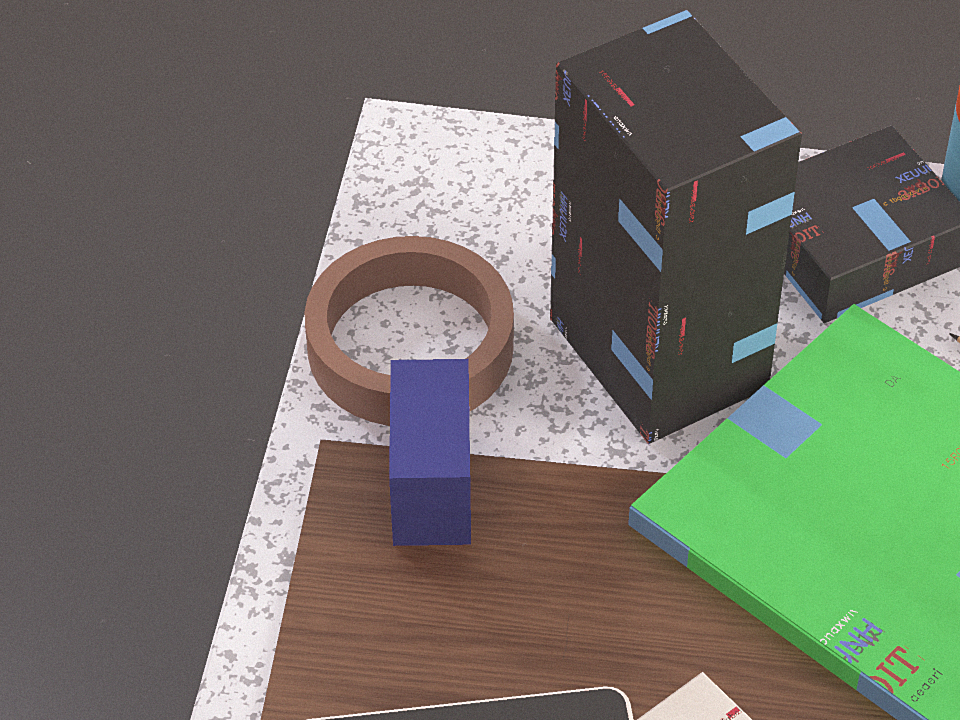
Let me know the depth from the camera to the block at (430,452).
42.3 in.
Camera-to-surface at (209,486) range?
78.5 in.
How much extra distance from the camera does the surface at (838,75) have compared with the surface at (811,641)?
48.5 in.
